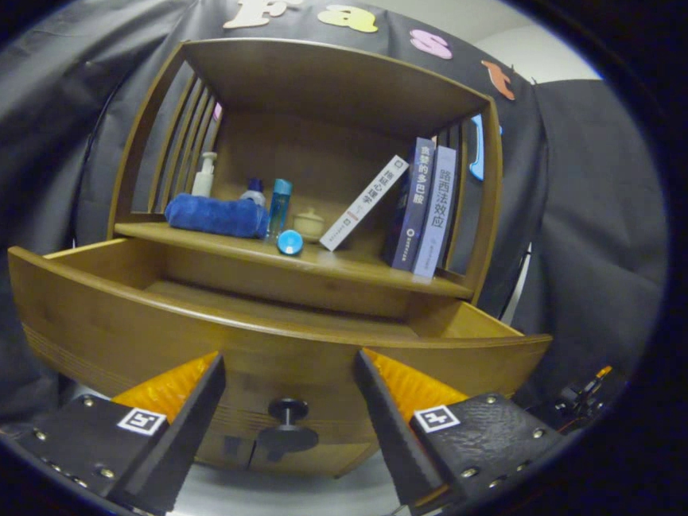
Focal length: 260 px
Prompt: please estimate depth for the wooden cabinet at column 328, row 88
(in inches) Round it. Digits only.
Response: 17

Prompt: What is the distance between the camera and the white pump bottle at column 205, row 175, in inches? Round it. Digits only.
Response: 20

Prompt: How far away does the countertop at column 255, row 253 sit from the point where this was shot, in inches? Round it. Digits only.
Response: 12

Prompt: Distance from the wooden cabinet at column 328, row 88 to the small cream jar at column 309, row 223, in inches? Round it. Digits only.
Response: 13

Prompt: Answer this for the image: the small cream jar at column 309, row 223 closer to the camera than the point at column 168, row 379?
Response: Nope

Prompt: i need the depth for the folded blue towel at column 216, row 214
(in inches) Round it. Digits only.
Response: 14

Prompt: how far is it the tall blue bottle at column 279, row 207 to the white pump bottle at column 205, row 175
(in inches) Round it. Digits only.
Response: 8

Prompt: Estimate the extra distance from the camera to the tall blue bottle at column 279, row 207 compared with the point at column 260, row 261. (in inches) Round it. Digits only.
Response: 9

